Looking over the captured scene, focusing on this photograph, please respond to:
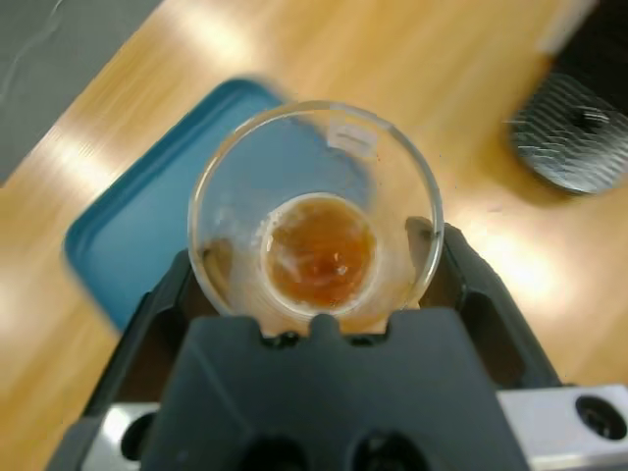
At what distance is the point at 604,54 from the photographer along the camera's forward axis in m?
0.18

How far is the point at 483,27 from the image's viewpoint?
0.24 metres

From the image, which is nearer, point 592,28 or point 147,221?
point 592,28

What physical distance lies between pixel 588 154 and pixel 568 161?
0.01 m

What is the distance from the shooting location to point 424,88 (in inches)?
9.57

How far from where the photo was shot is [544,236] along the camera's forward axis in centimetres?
22.0

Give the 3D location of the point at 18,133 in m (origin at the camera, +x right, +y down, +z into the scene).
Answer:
(-1.277, -0.509, 1.182)

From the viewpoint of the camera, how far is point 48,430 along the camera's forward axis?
240mm

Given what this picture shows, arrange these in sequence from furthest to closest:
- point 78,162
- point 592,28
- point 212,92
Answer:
point 78,162
point 212,92
point 592,28

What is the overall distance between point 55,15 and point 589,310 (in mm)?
2077

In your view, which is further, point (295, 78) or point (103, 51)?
point (103, 51)

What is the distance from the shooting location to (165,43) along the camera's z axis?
27.3cm

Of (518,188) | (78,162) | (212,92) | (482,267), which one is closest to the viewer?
(482,267)

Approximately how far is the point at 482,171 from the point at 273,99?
0.597 feet

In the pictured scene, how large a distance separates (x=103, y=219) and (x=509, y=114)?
35.3cm

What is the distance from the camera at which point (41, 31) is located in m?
1.24

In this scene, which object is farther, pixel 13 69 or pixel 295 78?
pixel 13 69

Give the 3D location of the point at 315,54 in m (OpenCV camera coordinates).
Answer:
(-0.004, -0.177, 0.257)

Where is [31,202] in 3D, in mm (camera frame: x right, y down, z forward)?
(-271, -49, 267)

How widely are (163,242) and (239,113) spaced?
0.426ft

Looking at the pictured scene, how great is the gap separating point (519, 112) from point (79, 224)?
35.9 centimetres

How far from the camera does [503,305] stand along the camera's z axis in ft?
0.24

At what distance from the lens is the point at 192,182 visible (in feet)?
0.82
